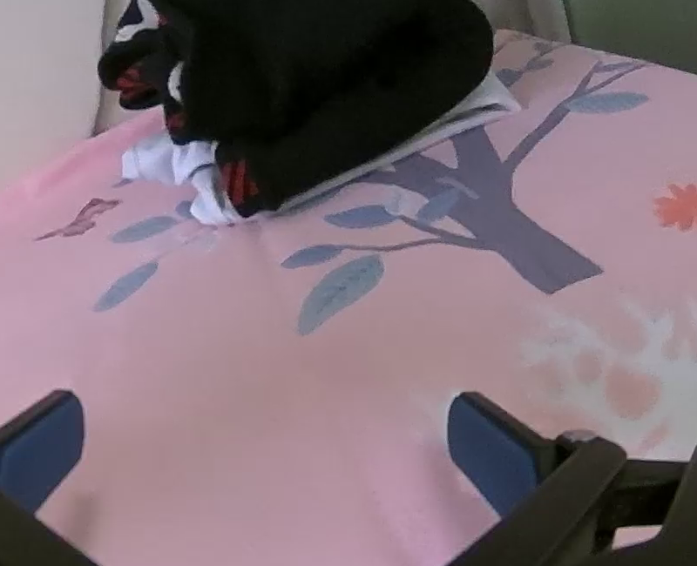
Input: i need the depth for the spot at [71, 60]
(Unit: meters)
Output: 0.494 metres.
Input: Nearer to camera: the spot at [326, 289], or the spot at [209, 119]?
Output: The spot at [326, 289].
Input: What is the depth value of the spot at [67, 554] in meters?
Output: 0.061 metres.
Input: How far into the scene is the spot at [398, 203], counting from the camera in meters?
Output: 0.300 metres.
